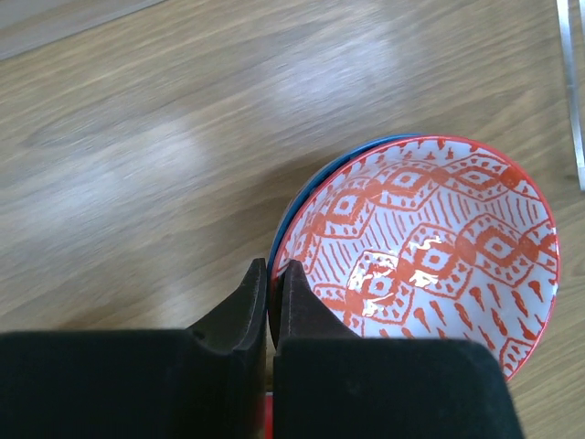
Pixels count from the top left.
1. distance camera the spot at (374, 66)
Approximately 18.9 cm
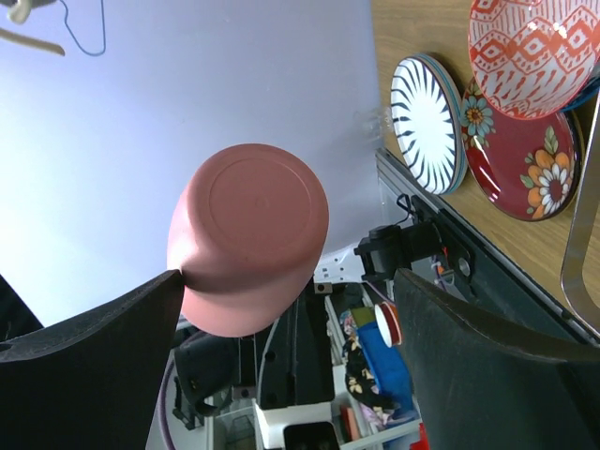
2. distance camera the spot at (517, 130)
Approximately 35.9 cm
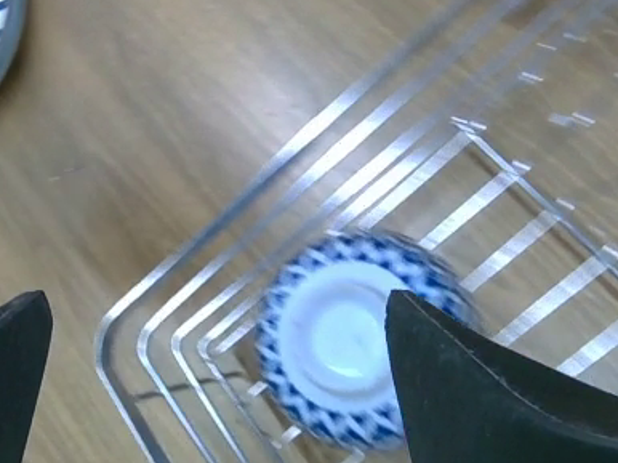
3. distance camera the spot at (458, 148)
Approximately 37.4 cm
